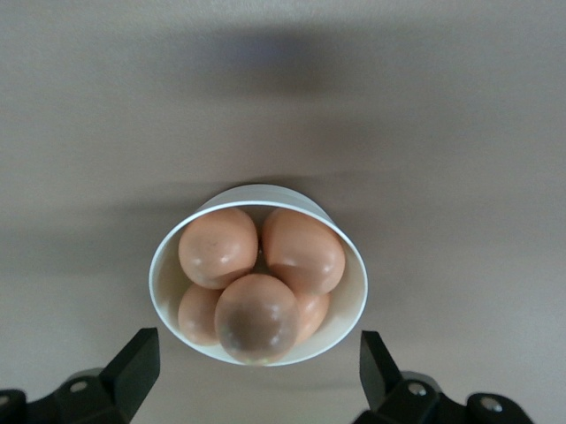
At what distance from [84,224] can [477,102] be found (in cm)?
24.7

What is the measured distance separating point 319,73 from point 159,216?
0.130 metres

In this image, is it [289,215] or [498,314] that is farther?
[498,314]

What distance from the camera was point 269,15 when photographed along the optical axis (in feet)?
0.540

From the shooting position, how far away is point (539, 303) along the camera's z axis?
0.858ft

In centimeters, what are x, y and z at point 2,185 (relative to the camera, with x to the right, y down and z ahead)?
(-17.1, -1.7, 20.5)

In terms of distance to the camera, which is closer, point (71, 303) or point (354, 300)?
point (354, 300)

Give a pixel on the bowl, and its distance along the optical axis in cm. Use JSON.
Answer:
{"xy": [164, 274], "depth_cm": 19.2}

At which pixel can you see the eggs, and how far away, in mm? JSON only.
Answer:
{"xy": [256, 314], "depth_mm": 159}

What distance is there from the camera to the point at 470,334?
0.908 ft

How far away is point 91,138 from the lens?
19.2 centimetres

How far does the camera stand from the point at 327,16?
0.165m

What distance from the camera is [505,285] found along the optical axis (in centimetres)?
25.2

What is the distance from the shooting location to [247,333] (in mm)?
160

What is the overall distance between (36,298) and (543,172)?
35.4cm

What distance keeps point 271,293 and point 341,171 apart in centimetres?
8.5

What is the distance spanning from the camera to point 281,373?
29.6 cm

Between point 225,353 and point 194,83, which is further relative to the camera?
point 225,353

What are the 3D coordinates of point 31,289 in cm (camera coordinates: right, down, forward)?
(-18.3, 5.5, 24.5)
